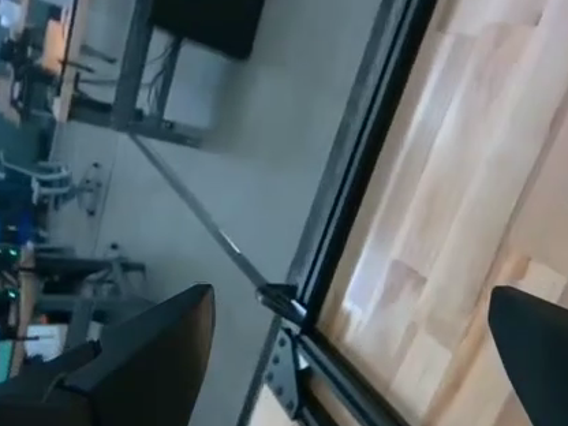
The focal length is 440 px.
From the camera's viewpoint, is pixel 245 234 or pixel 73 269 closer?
pixel 245 234

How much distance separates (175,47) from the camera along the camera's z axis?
286.1 centimetres

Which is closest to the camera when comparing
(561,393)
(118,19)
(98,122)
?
(561,393)

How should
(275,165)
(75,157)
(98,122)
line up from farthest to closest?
(75,157) → (98,122) → (275,165)

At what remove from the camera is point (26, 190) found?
14.792ft

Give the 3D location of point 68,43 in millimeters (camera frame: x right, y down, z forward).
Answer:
(-1168, -925, 2509)

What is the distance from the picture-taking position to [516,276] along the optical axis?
0.880 feet

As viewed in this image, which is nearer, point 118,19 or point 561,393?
point 561,393

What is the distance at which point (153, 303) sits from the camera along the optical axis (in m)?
3.270

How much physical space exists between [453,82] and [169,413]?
0.318 m

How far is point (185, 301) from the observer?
0.313ft

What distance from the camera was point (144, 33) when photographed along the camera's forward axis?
2.507 metres

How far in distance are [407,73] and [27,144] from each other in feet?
15.858

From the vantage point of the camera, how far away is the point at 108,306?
315.2 centimetres

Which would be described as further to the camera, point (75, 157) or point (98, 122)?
point (75, 157)

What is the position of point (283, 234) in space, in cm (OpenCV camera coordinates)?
(0.1, 9.9, 203.5)

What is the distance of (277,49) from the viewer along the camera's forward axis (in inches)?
90.51

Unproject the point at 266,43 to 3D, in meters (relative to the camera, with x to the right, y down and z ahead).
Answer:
(-0.086, -0.907, 2.399)

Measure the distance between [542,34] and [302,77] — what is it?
188.9cm

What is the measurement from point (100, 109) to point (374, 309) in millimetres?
2910

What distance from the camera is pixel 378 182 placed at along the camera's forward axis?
0.381 metres

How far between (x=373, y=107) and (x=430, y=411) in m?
0.244

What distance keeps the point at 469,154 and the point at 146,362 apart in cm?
29.0
